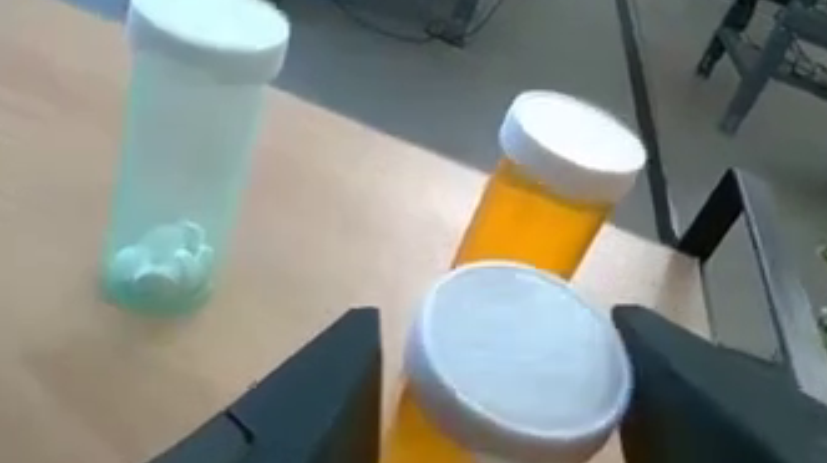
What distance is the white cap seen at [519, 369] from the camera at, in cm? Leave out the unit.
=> 9.2
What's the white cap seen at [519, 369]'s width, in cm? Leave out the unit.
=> 2.7
